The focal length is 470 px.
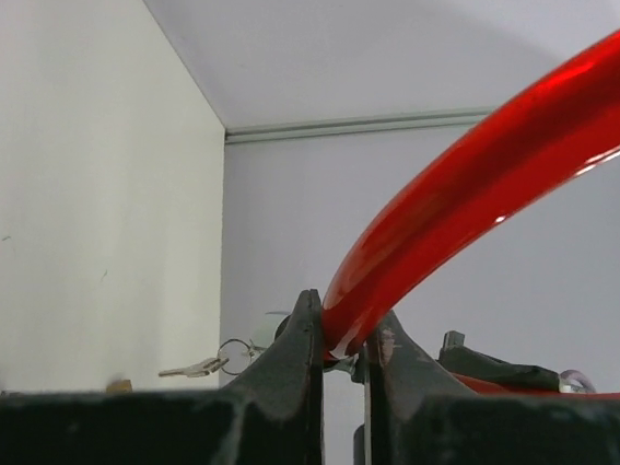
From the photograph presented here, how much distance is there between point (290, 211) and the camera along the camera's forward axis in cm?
100.6

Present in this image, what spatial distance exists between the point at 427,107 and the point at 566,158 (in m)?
0.978

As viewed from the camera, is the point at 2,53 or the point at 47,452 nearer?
the point at 47,452

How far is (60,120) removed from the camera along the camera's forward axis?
0.483 meters

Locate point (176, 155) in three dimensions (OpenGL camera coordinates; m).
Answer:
(-0.203, 0.118, -0.754)

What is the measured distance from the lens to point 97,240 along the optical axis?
528 mm

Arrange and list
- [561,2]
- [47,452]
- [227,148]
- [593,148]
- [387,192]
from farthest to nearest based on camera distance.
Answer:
1. [227,148]
2. [387,192]
3. [561,2]
4. [593,148]
5. [47,452]

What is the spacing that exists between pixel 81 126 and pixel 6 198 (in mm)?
139

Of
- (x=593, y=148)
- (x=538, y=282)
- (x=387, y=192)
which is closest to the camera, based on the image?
(x=593, y=148)

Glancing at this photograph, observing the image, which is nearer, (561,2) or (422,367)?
(422,367)

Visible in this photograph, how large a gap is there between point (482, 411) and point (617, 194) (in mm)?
1068

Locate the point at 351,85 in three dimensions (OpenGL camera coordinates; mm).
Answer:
(82, 283, -913)

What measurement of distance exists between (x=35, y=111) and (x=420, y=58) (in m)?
0.622

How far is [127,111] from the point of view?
612 mm

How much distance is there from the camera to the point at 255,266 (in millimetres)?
981

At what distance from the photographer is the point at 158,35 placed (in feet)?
2.358

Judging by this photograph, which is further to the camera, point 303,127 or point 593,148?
point 303,127

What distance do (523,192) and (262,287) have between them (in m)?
0.913

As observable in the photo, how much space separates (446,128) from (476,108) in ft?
0.241

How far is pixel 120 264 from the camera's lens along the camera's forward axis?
0.566m

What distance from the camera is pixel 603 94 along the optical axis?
0.191 ft

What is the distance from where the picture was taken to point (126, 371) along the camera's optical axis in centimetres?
55.6

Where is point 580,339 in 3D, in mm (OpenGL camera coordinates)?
(506, -201, -832)
